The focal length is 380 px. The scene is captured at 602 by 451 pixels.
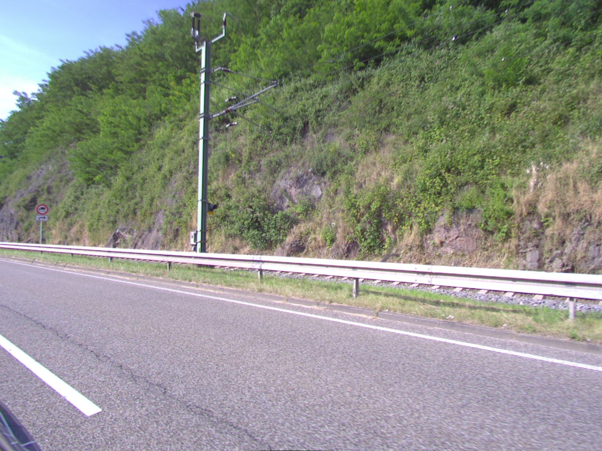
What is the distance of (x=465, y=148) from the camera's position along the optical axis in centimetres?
1530

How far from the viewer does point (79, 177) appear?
37.1 metres

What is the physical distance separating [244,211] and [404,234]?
9.77m

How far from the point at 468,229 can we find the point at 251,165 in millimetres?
14073

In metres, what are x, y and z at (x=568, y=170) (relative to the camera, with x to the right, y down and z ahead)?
(8.87, -1.79, 12.60)

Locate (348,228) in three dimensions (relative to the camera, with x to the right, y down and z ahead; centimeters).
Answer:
(233, 15, 1840)

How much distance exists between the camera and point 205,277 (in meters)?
9.79

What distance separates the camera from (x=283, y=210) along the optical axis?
859 inches

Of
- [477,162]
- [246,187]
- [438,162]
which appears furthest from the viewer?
[246,187]

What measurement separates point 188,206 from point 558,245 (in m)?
21.3

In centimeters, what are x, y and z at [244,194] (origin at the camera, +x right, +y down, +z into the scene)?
(-339, -183, 2263)

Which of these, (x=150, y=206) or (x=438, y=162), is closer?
(x=438, y=162)

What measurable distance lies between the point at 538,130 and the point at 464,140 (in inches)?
104

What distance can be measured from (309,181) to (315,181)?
1.55ft

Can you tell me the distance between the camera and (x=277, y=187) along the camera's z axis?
22101 mm

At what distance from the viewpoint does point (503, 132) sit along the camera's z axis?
1486 centimetres

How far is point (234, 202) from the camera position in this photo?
75.2 ft

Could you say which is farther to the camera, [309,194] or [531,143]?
[309,194]

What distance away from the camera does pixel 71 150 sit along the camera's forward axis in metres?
44.2

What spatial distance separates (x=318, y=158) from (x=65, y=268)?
1292 centimetres

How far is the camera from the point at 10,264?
17775 millimetres

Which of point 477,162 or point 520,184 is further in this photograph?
point 477,162

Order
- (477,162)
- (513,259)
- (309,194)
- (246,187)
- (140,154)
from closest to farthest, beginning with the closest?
(513,259)
(477,162)
(309,194)
(246,187)
(140,154)
